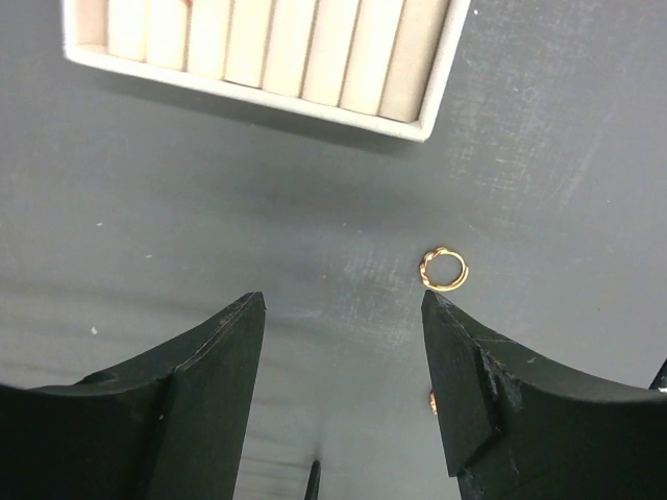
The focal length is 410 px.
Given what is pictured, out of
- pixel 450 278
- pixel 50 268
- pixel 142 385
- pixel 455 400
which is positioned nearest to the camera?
pixel 142 385

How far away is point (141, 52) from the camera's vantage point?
0.502 feet

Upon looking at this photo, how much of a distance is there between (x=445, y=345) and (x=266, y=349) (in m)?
0.122

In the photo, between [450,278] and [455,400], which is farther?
[450,278]

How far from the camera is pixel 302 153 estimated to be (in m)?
0.176

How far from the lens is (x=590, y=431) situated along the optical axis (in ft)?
0.162

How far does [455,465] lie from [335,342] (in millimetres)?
107

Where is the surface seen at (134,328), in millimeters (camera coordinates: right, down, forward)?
(-110, 42, 218)

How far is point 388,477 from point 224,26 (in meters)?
0.243

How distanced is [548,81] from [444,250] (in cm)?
7.8

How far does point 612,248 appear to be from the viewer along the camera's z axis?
177 mm

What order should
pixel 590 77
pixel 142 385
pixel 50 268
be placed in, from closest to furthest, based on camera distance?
pixel 142 385, pixel 590 77, pixel 50 268

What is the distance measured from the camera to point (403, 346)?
204 millimetres

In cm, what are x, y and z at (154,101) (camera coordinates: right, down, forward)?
(-8.0, -6.4, 17.5)

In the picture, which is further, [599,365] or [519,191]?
[599,365]

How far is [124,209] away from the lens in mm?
194

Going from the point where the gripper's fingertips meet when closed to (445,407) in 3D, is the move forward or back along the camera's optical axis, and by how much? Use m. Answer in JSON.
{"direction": "back", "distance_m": 0.033}

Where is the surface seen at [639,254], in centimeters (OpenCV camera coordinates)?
(13.2, 0.2, 17.6)

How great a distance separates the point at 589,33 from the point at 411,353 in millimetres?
155

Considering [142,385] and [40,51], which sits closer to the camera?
[142,385]

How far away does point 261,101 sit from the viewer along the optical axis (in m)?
0.143

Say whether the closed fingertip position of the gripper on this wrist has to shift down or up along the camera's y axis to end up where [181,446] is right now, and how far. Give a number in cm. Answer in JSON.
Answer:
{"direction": "down", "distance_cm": 1.8}

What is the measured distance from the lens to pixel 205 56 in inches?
5.97

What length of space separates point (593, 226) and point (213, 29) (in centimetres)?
17.3

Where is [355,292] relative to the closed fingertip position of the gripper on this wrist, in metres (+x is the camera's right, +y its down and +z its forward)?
(0.007, 0.001, 0.047)

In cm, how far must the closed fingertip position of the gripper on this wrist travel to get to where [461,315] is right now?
4.6

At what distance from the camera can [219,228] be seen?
192mm
